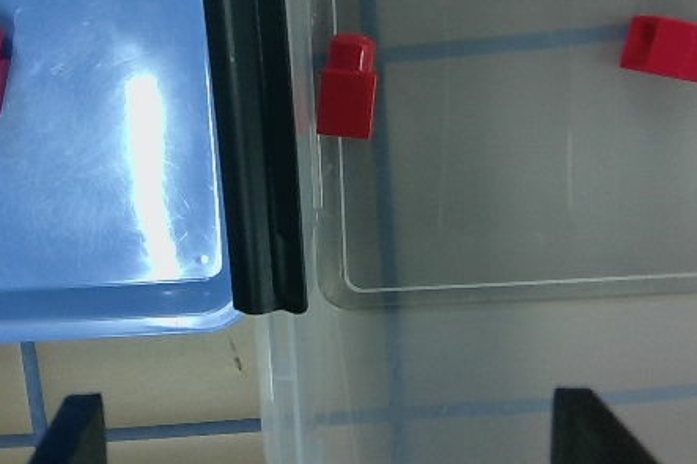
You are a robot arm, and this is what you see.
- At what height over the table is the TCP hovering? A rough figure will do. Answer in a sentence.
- To bring its tips level with the table, the hand must descend 294 millimeters.
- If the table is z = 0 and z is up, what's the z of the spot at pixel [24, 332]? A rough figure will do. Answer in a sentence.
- Relative to the table, the height of the spot at pixel [24, 332] is 27 millimeters.
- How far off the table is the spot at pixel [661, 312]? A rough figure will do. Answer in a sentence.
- Relative to the table, the height of the spot at pixel [661, 312] is 0 millimeters.
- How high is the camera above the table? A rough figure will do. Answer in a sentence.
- The lens's height over the table is 442 millimeters.
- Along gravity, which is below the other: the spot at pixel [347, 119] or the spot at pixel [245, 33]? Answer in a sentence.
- Of the spot at pixel [347, 119] and the spot at pixel [245, 33], the spot at pixel [347, 119] is lower.
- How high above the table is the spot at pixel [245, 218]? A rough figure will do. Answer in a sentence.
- The spot at pixel [245, 218] is 180 millimeters above the table.
